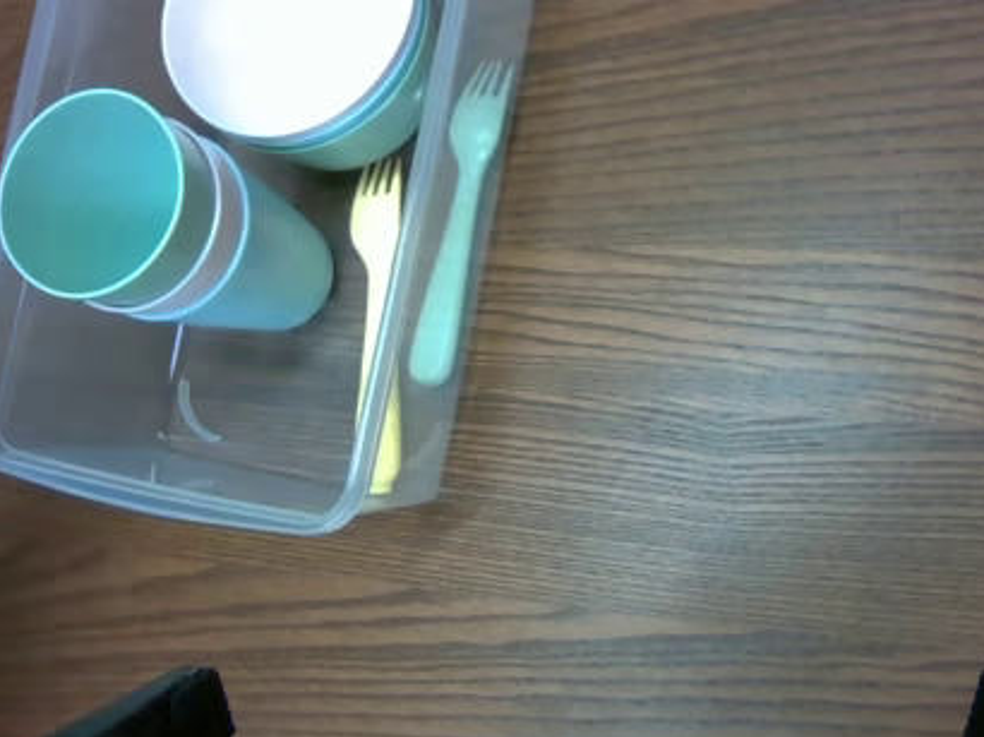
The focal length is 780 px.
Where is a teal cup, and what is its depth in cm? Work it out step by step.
Location: (104, 190)
Edge pixels: (82, 298), (132, 97)
Span in the image = √((132 - 82)² + (298 - 97)²) = 207 px
Real span ≈ 7.4 cm
Distance = focal length × real span / span in the image = 780 × 7.4 / 207 = 27.9 cm
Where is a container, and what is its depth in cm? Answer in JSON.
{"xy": [205, 428], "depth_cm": 39.5}
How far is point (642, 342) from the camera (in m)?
0.350
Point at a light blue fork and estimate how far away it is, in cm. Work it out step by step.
Location: (483, 99)
Edge pixels: (425, 385), (489, 63)
Span in the image = √((489 - 425)² + (385 - 63)²) = 328 px
Real span ≈ 13.4 cm
Distance = focal length × real span / span in the image = 780 × 13.4 / 328 = 31.9 cm
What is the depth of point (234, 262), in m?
0.298
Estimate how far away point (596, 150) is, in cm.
36.4
